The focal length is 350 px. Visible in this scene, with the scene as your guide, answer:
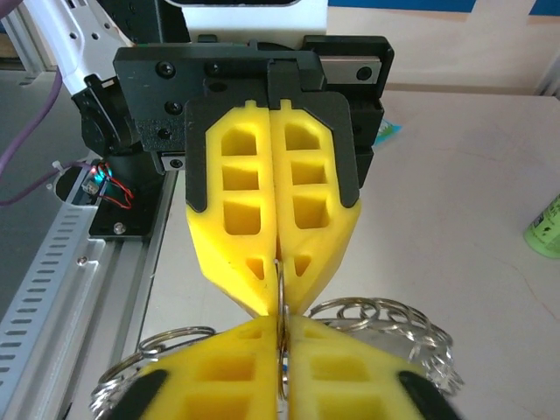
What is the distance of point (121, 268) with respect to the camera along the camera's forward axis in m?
0.37

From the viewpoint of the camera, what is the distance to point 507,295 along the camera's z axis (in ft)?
1.21

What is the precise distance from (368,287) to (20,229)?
0.40 m

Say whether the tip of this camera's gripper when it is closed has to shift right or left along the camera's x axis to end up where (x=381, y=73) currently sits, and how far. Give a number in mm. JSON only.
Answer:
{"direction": "right", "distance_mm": 40}

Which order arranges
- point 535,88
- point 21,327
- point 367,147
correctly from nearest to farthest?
point 367,147 → point 21,327 → point 535,88

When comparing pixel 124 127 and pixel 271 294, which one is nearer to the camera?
pixel 271 294

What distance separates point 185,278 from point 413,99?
529mm

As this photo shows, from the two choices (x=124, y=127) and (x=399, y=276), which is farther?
(x=399, y=276)

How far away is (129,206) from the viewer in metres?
0.41

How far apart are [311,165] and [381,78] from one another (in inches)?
2.43

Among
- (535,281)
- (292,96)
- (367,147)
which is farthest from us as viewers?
(535,281)

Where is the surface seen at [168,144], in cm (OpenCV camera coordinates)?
(-4.5, -2.7, 14.2)

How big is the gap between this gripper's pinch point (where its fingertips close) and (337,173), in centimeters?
4.9

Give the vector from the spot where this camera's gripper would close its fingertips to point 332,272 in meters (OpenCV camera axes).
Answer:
(0.015, -0.015, 0.010)

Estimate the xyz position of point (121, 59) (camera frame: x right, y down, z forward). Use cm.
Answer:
(-5.3, -5.1, 11.5)

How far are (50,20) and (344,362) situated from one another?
1.211 ft

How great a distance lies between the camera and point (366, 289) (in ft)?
1.20

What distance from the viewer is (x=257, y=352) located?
71 millimetres

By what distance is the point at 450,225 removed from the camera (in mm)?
432

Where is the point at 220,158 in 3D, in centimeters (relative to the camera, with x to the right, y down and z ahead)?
(-1.7, -1.5, 10.2)

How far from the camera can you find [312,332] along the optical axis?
0.08 m

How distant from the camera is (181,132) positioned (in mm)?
138

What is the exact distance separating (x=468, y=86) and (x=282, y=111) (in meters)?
0.76

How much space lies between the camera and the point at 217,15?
0.13 metres

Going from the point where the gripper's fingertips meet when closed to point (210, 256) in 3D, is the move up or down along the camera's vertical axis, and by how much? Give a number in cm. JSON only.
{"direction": "up", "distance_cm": 2.0}

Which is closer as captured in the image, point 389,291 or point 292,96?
point 292,96

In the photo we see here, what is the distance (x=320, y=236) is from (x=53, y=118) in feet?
1.96
